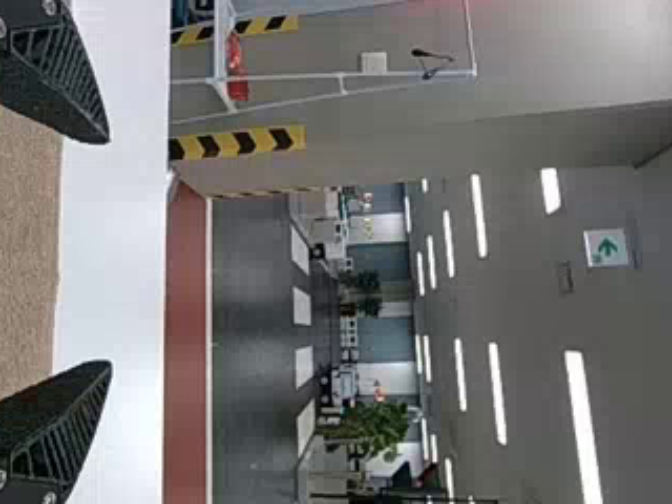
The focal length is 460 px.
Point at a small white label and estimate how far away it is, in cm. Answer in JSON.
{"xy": [607, 250], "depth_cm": 276.8}
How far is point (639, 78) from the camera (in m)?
2.00
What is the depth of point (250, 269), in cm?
450.3
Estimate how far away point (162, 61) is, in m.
0.61
